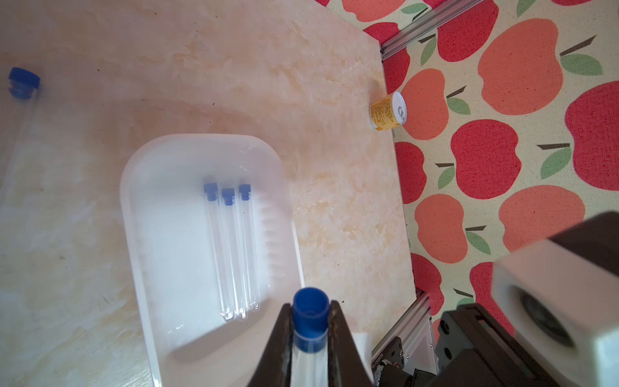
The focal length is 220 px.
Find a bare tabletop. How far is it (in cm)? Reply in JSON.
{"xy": [234, 66], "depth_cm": 31.6}
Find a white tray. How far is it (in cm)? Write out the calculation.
Pixel: (143, 208)
Opposite edges: (132, 273), (297, 245)
Apparent span = √((297 − 132)² + (273 − 245)²) = 167 px
True span ≈ 16.4 cm
Distance = focal length × true span ÷ apparent span = 220 × 16.4 ÷ 167 = 21.6 cm
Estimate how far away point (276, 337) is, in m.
0.074
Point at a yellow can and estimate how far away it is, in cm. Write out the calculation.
Pixel: (388, 111)
Opposite edges: (370, 122), (405, 104)
Apparent span = √((405 − 370)² + (122 − 104)²) = 39 px
True span ≈ 9.5 cm
Distance = focal length × true span ÷ apparent span = 220 × 9.5 ÷ 39 = 53.6 cm
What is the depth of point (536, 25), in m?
0.460
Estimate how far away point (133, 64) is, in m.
0.236
